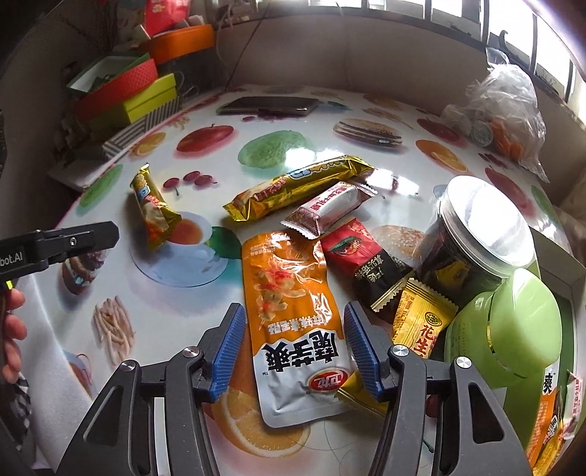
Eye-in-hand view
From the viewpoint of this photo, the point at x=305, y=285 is 5.0 inches away.
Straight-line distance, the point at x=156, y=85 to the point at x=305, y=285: 20.0 inches.
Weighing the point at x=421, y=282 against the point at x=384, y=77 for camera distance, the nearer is the point at x=421, y=282.
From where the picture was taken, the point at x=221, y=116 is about 12.8 inches away.
